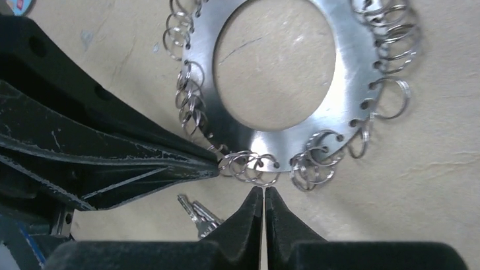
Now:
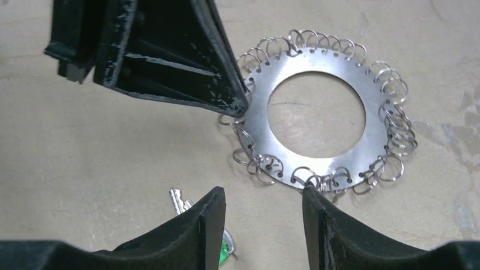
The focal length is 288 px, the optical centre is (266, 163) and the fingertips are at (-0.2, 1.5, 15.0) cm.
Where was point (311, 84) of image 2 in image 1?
[253, 6]
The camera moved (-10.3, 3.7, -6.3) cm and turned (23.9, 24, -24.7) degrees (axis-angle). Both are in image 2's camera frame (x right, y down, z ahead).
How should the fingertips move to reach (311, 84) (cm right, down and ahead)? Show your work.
Match in image 1: (253, 6)
Lens distortion: small
Without the rotation = (253, 6) rotated by (-23.9, -24, 24.7) degrees = (176, 115)
Disparity in x = 176 - 311 = -135 px
Pixels from centre = 176 - 266 = -90 px
Depth = (focal length * move right - pixels from centre * move ahead) / disparity = (288 * (-10.3) - (-90) * (-6.3)) / (-135) = (-2966.4 - 567) / (-135) = -3533.4 / (-135) = 26.2 cm
Right of the camera = (x - centre x) * depth / focal length = (311 - 266) * 26.2 / 288 = 4.1 cm
Down from the camera = (y - centre y) * depth / focal length = (84 - 163) * 26.2 / 288 = -7.2 cm
Offset = (right, down, depth) - fingertips = (4.1, -7.2, 26.2) - (-0.2, 1.5, 15.0) = (4.3, -8.7, 11.2) cm
If I closed now, would that point be between the fingertips? no
